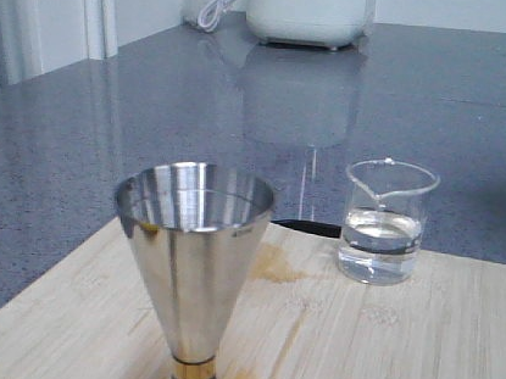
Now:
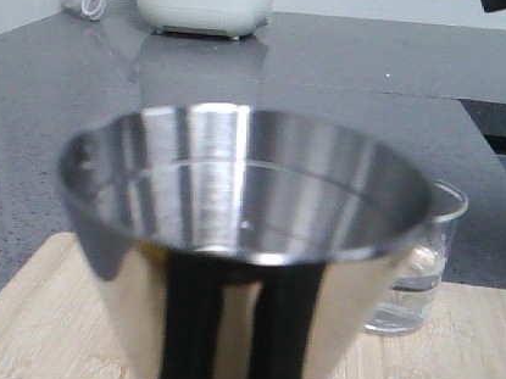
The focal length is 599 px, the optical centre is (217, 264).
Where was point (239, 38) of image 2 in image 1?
[337, 48]
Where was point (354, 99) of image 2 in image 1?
[429, 106]
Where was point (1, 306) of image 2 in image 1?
[94, 242]
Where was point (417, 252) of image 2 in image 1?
[397, 219]
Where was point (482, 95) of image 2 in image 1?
out of view
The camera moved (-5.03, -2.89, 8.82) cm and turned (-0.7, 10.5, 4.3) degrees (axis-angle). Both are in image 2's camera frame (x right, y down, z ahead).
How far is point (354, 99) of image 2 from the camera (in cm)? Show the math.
Match in image 1: (429, 106)
Lens distortion: small
With the camera's turn undone = (429, 106) rotated by (0.7, -10.5, -4.3) degrees = (300, 94)
Parallax in x = 300 - 354 = -54 px
Pixels from centre = 300 - 217 = 83 px
Depth = (focal length * move right - pixels from centre * move ahead) / parallax = (599 * (-5.03) - 83 * 8.82) / (-54) = (-3012.97 - 732.06) / (-54) = -3745.03 / (-54) = 69.4 cm
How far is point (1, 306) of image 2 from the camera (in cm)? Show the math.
Match in image 1: (94, 242)
Lens distortion: small
With the camera's turn undone = (94, 242) rotated by (0.7, -10.5, -4.3) degrees = (-28, 247)
Parallax in y = 247 - 306 = -59 px
Pixels from centre = 247 - 264 = -17 px
Depth = (focal length * move down - pixels from centre * move ahead) / parallax = (599 * (-2.89) - (-17) * 8.82) / (-59) = (-1731.11 - (-149.94)) / (-59) = -1581.17 / (-59) = 26.8 cm
